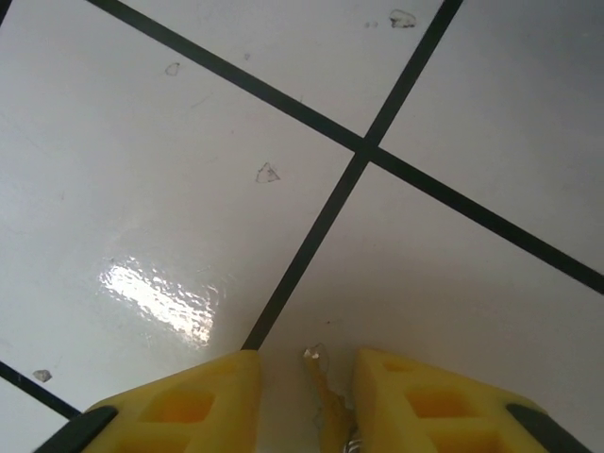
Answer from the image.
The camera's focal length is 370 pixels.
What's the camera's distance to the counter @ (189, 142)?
around 92 mm

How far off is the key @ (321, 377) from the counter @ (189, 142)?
around 67 mm

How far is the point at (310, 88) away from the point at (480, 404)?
around 74 mm

